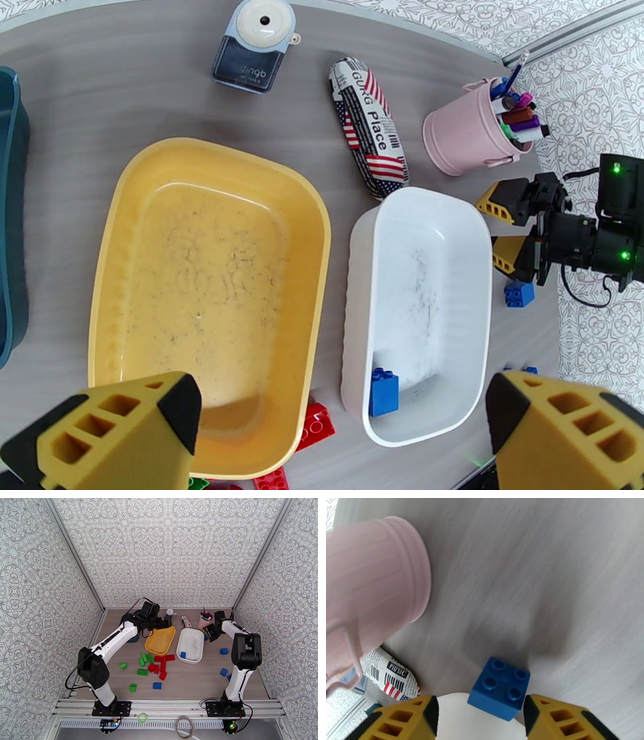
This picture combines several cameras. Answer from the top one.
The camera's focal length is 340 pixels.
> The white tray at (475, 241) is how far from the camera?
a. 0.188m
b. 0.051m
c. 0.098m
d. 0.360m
d
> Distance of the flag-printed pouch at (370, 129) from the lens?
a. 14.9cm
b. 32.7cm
b
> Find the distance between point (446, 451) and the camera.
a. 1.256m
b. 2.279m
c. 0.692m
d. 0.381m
d
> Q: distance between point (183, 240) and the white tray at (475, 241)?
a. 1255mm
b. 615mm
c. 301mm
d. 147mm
c
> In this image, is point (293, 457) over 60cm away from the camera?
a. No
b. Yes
a
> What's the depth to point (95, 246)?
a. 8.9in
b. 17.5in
a
